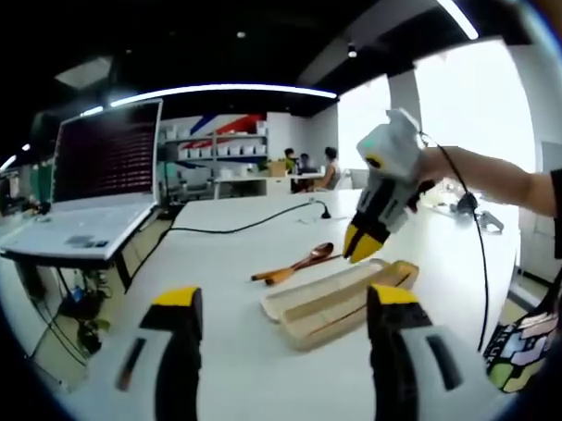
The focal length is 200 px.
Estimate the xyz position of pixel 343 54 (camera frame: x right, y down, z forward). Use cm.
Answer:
(96.0, -244.7, 217.9)

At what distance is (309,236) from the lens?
49.6cm

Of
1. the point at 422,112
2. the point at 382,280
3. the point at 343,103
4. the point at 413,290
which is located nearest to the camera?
the point at 413,290

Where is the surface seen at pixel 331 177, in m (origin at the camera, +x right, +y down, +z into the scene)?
(0.797, -0.520, 2.932)

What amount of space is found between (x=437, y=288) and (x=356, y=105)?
4.23 metres

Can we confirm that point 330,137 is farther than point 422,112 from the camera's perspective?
Yes

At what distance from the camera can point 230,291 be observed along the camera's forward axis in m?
0.27

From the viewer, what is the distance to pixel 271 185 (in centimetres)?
303.6

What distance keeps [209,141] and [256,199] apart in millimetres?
4370

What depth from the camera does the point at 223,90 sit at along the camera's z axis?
3.97 m

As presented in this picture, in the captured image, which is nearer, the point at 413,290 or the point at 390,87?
the point at 413,290

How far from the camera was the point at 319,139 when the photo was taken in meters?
5.02

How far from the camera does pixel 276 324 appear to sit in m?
0.20

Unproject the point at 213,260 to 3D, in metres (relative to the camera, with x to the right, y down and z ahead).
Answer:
(-0.136, 0.101, 0.365)

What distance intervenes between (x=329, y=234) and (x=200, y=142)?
5057 millimetres

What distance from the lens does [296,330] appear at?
0.19 meters

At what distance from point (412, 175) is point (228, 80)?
4.46 meters

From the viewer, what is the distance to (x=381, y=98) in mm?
2753

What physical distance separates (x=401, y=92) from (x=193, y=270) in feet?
11.46

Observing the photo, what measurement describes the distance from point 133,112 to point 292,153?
4.15 metres

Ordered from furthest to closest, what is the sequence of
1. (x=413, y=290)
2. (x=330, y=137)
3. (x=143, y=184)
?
(x=330, y=137)
(x=143, y=184)
(x=413, y=290)

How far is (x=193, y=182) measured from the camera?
4.52m
